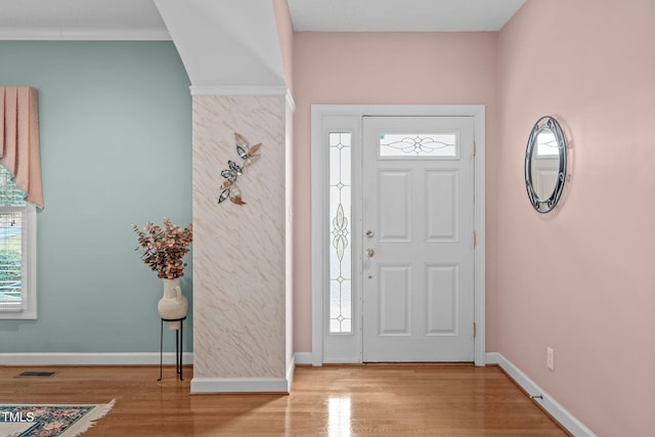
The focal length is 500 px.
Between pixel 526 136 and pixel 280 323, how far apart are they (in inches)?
86.1

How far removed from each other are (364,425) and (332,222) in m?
1.71

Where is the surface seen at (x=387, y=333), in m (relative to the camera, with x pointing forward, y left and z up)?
(4.20, -0.50, -0.96)

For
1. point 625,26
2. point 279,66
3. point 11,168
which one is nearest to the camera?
point 625,26

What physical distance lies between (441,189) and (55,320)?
342 centimetres

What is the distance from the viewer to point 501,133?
404cm

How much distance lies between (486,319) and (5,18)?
15.0ft

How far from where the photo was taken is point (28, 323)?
4.20m

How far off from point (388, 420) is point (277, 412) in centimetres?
70

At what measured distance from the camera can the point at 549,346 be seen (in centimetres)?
319

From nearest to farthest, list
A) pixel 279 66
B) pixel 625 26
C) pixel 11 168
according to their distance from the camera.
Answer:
1. pixel 625 26
2. pixel 279 66
3. pixel 11 168

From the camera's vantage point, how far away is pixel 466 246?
418cm

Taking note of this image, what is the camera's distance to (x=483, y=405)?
3297 mm

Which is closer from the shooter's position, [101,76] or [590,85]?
[590,85]

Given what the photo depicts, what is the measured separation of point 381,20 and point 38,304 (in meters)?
3.65

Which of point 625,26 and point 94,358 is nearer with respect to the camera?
point 625,26

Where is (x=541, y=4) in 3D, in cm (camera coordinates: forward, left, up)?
(330, -142, 141)

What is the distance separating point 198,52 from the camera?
3236 mm

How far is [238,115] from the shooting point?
3.52m

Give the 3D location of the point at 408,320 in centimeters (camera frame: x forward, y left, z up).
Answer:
(420, -68, -86)

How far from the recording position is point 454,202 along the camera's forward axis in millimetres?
4176

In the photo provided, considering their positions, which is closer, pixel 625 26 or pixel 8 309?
pixel 625 26

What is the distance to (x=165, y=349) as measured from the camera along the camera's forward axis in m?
4.20
